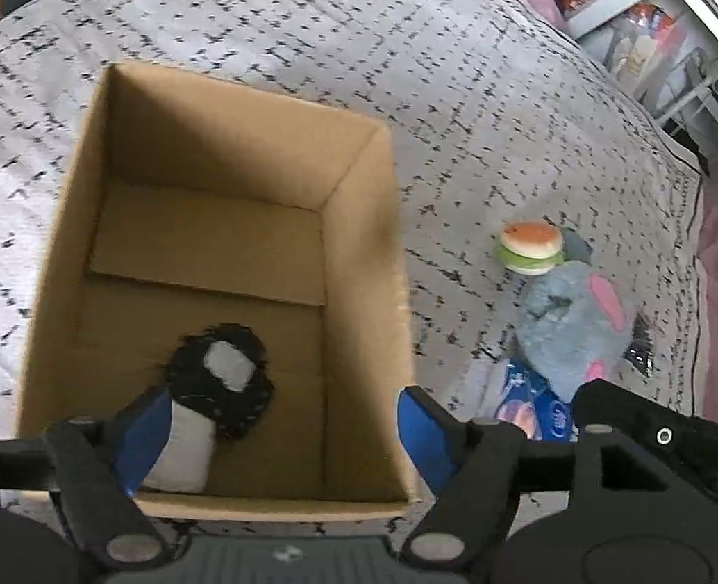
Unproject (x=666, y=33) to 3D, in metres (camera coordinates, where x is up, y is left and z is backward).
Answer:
(0.540, -0.692, -0.875)

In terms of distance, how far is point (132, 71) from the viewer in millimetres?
225

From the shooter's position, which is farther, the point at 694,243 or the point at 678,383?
the point at 694,243

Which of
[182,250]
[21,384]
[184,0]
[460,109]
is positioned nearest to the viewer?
[21,384]

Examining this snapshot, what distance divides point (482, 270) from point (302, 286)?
0.15 metres

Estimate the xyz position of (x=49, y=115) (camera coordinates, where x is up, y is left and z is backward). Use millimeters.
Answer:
(118, 202, -283)

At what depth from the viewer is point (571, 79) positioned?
0.62m

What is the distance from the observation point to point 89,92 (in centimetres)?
30.7

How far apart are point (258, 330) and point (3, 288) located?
151 millimetres

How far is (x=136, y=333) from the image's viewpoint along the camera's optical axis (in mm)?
262

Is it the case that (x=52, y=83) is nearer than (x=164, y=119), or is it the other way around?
(x=164, y=119)

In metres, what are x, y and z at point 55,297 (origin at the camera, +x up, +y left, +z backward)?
(-0.003, 0.126, -0.190)

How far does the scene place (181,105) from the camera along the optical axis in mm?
249

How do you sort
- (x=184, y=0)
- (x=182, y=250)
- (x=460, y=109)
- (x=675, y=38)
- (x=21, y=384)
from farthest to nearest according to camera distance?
1. (x=675, y=38)
2. (x=460, y=109)
3. (x=184, y=0)
4. (x=182, y=250)
5. (x=21, y=384)

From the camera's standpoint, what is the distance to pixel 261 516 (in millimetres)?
166

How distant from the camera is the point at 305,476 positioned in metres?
0.27

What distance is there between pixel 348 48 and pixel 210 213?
0.24 meters

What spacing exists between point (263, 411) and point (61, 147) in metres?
0.21

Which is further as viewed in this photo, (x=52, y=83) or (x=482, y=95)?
(x=482, y=95)

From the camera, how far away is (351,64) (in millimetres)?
428

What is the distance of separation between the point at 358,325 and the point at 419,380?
8.1cm

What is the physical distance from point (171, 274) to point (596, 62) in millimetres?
726

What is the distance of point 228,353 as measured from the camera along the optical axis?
0.26 metres
